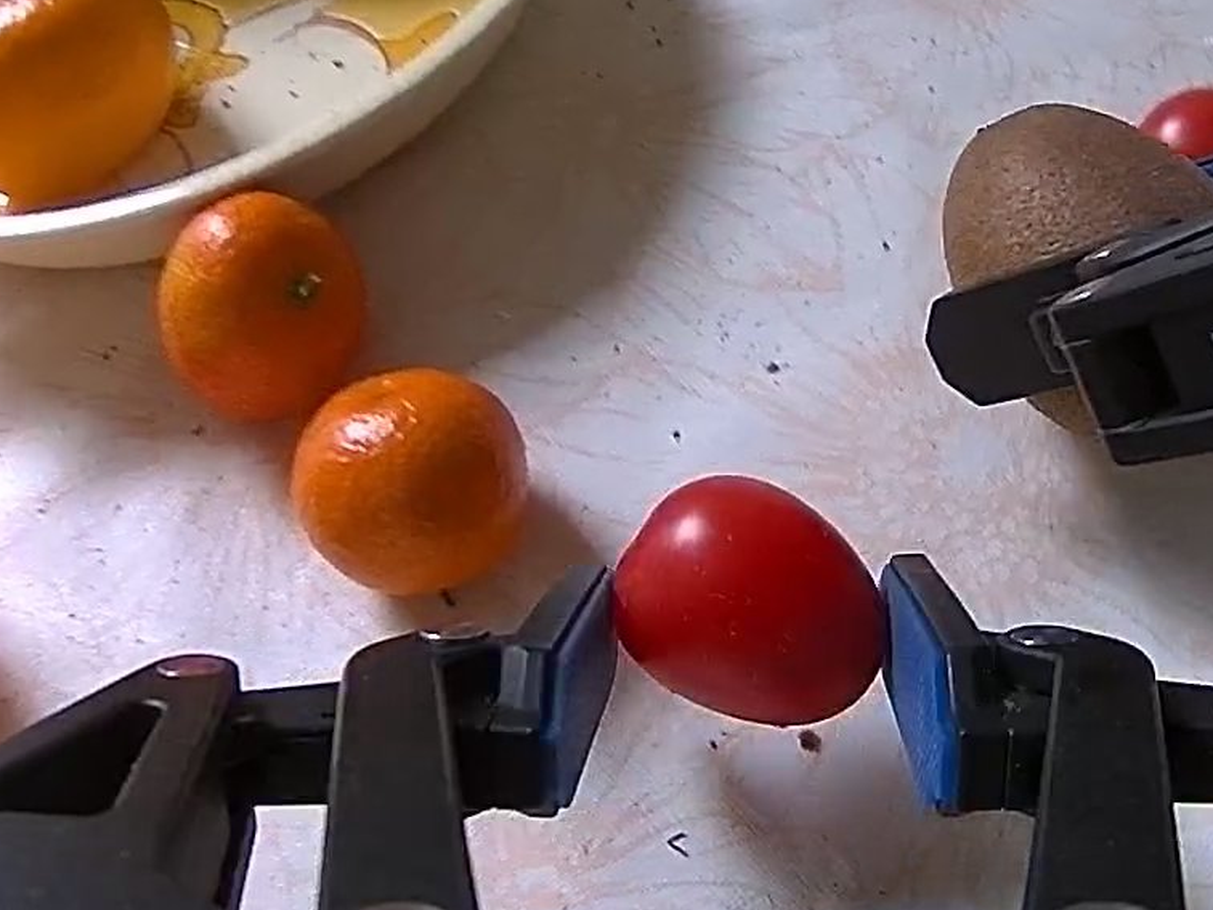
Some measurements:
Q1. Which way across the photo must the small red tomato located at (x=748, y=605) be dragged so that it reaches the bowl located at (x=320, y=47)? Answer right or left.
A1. left

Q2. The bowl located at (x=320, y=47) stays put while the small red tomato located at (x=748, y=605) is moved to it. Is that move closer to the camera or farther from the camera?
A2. farther

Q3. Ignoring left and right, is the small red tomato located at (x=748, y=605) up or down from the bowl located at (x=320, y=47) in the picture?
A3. down

